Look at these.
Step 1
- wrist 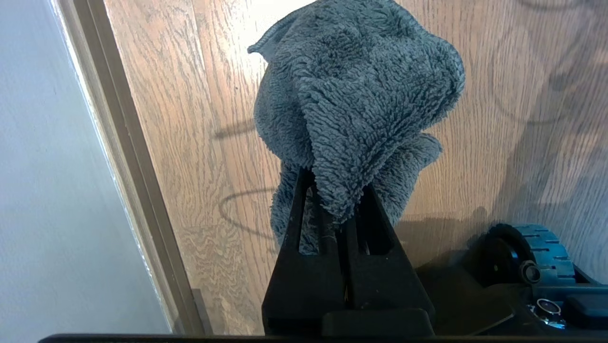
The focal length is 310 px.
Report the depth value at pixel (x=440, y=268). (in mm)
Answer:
580 mm.
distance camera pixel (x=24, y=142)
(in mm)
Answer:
312 mm.
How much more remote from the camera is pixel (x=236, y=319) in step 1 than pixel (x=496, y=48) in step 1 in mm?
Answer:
218 mm.
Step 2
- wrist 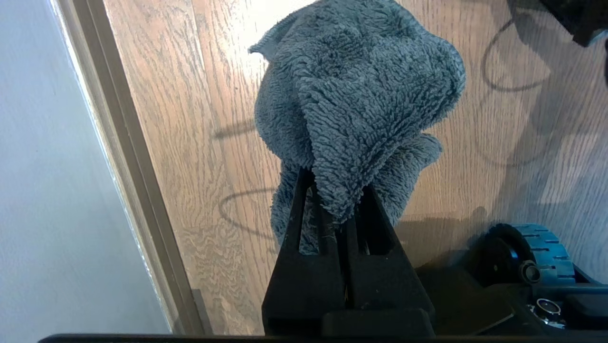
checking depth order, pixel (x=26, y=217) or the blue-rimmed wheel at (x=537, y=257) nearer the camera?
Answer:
Pixel (x=26, y=217).
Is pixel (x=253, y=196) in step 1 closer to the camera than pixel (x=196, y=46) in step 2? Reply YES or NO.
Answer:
NO.
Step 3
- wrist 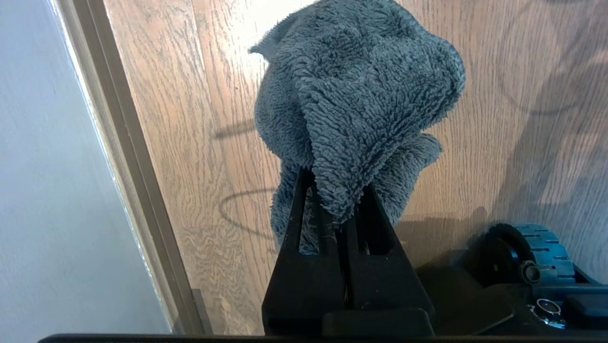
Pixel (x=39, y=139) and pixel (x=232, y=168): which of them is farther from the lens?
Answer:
Pixel (x=232, y=168).
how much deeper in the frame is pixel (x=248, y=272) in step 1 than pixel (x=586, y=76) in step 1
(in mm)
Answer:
154 mm.
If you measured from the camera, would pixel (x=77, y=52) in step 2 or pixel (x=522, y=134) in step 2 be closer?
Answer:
Pixel (x=77, y=52) in step 2.
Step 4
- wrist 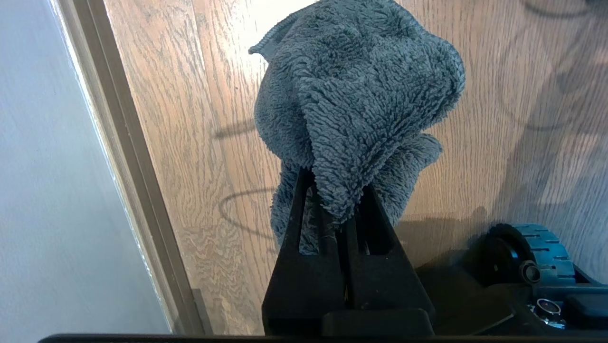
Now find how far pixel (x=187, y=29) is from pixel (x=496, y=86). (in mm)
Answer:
448 mm.
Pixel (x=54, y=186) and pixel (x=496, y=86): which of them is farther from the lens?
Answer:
Pixel (x=496, y=86).
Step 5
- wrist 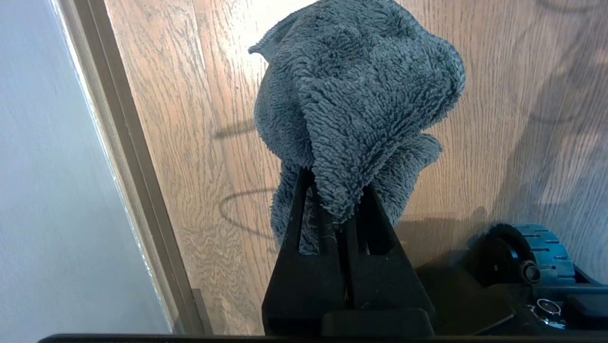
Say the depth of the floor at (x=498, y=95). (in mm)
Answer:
451 mm.
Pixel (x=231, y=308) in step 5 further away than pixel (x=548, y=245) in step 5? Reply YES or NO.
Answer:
YES.
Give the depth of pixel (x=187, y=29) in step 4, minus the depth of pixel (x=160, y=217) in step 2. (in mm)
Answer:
-95 mm.
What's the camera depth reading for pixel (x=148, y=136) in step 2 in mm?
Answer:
483 mm.
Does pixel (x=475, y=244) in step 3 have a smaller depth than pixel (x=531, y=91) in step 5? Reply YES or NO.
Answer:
NO.
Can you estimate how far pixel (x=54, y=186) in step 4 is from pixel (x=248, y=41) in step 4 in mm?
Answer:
295 mm.
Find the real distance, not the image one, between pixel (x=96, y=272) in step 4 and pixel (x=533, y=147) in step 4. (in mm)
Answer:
660 mm.
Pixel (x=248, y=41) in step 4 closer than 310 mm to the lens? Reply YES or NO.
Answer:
NO.
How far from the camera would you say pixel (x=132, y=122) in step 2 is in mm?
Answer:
458 mm.
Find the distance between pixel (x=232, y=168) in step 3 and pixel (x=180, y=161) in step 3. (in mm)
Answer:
85 mm.
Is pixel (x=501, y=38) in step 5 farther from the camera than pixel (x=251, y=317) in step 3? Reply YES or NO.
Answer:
NO.
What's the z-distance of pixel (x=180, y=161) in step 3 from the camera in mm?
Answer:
499 mm.
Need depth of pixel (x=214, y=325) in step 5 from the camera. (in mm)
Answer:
654 mm.
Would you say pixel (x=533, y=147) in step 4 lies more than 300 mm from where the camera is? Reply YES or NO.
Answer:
YES.
